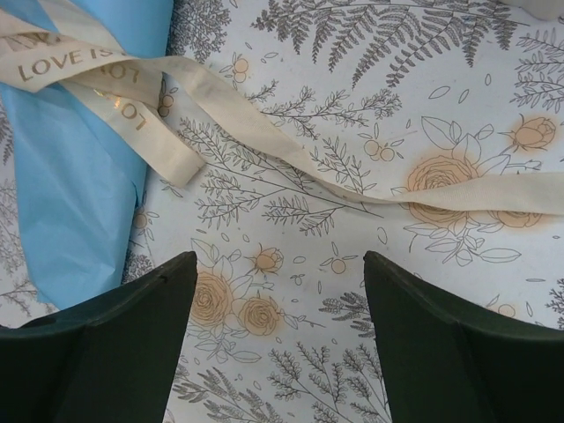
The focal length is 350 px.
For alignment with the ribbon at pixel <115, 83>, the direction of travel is left.
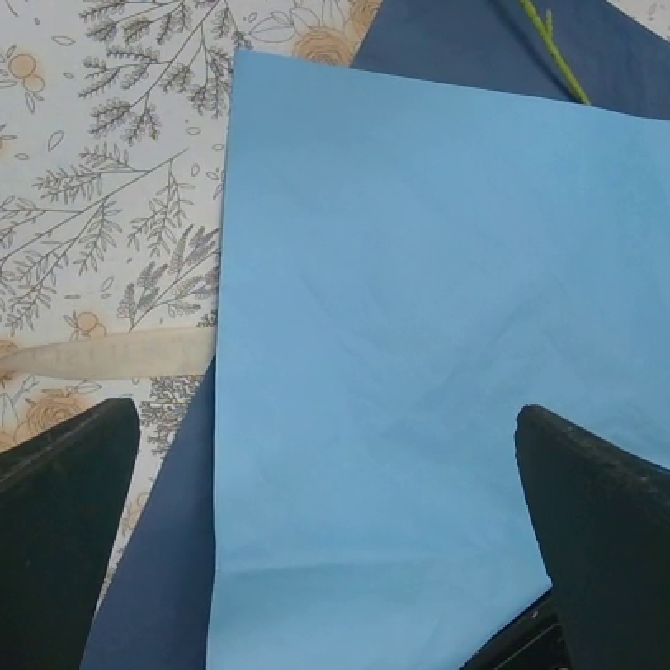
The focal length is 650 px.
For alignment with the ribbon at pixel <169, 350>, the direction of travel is left.
